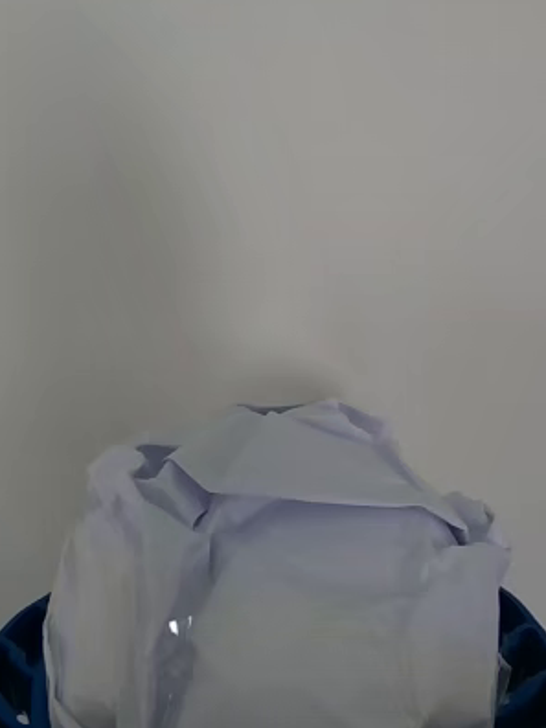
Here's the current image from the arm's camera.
- Depth estimate for the point at column 322, row 162, please. I need it in meters. Digits only.
= 0.156
- Which lies at a shorter distance from the camera: the point at column 495, row 39 or the point at column 521, row 390?
= point at column 521, row 390
- Are the camera and the point at column 537, row 274 separated by more than 0.2 m? True or false?
= false
- What's the straight distance from the point at column 521, row 390 over to the point at column 337, row 386? I need it in meters. Digits only.
= 0.037
